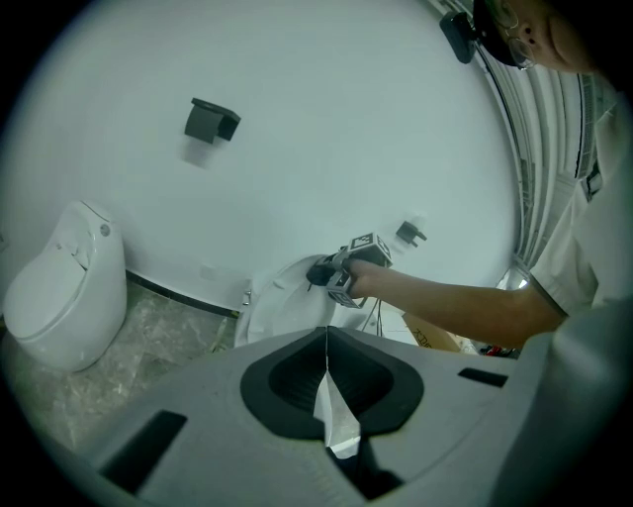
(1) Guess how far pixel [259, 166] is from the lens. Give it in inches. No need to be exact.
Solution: 21 in
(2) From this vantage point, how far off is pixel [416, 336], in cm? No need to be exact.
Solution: 121 cm
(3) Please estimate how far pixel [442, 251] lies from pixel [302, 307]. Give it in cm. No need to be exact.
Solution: 123 cm
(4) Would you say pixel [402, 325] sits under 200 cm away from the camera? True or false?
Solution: True
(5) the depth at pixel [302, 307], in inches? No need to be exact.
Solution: 21 in
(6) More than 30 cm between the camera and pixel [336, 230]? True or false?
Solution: True
